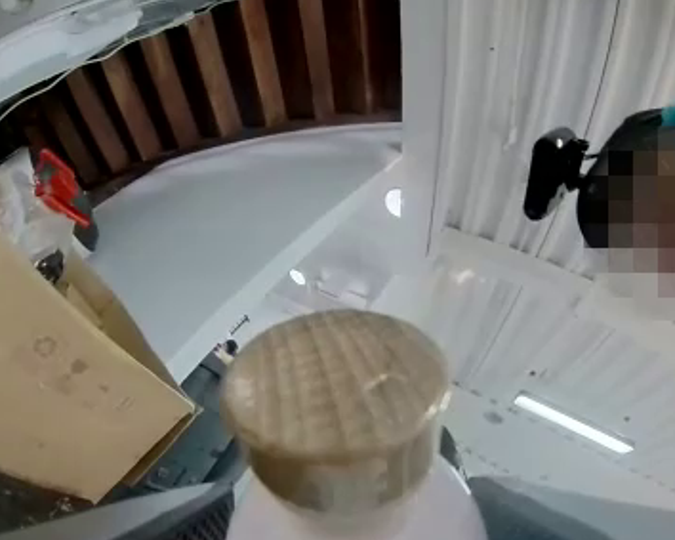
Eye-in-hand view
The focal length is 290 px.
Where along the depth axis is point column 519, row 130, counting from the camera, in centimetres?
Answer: It's about 132.7 cm away.
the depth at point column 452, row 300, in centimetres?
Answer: Approximately 234.4 cm.
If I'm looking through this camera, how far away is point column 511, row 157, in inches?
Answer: Close to 56.4 in.
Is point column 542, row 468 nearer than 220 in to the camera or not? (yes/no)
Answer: Yes
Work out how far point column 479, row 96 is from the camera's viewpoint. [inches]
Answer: It's roughly 53.0 in from the lens.
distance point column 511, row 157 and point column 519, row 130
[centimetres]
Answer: About 15.4 cm, straight-line.
